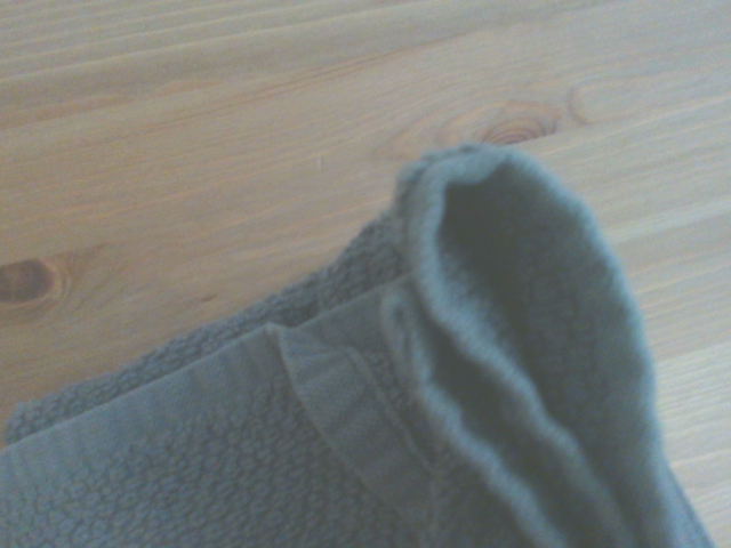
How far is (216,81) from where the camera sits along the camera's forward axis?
21.7cm

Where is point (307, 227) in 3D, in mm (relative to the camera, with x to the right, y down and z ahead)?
(-18, -14, 212)

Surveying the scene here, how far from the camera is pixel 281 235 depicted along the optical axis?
211 mm

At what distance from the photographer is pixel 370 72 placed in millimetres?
224

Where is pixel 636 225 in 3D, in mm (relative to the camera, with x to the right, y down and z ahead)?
(88, -16, 226)

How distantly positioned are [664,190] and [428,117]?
0.08 metres

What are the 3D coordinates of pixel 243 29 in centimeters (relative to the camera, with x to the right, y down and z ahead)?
(-3.9, -7.8, 22.1)

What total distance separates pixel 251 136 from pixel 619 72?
12.5 centimetres

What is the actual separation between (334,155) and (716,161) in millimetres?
129

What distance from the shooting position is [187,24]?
8.61 inches

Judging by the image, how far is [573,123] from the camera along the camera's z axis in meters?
0.23

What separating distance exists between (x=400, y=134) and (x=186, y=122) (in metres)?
0.07

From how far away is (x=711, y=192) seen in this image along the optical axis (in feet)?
0.76

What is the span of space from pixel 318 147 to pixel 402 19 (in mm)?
53

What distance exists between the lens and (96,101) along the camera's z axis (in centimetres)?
21.1

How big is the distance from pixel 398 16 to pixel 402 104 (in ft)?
0.10

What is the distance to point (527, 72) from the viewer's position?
231mm

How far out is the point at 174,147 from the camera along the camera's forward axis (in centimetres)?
21.2
